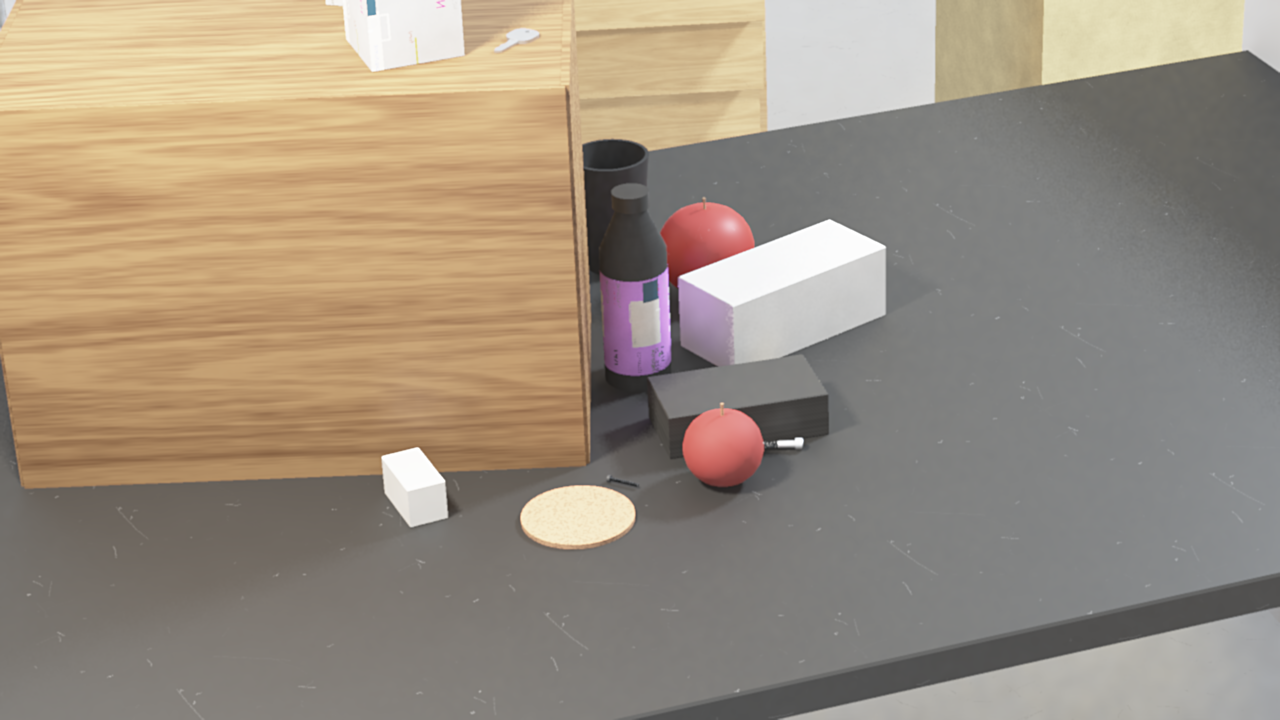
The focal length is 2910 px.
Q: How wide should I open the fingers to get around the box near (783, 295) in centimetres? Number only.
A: 9
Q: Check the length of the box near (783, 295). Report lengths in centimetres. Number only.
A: 18
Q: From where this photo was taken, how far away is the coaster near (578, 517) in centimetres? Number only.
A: 218
